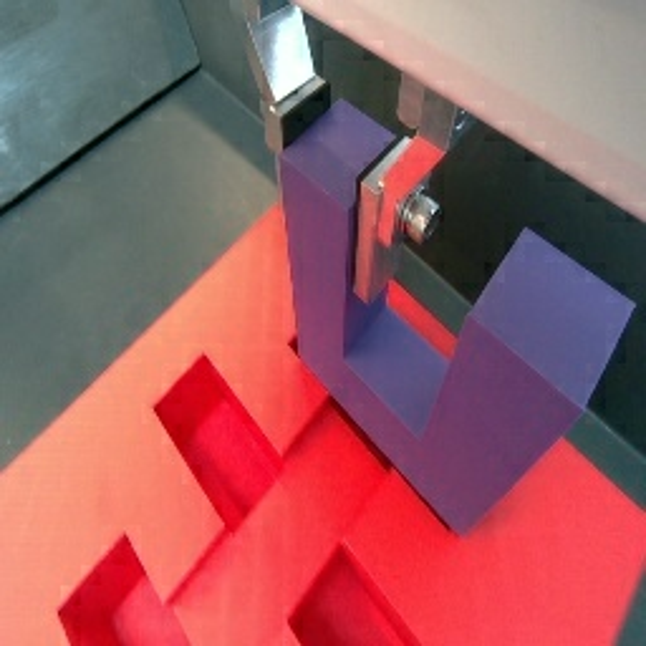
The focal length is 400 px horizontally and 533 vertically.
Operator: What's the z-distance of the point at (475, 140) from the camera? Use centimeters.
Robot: about 24.0cm
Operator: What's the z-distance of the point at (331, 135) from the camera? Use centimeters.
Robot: about 13.3cm
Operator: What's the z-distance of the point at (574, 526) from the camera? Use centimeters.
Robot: about 16.8cm
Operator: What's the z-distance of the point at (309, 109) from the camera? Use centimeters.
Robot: about 13.2cm
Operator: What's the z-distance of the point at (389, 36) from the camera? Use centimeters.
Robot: about 7.8cm
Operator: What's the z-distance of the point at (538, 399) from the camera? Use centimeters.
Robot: about 9.8cm
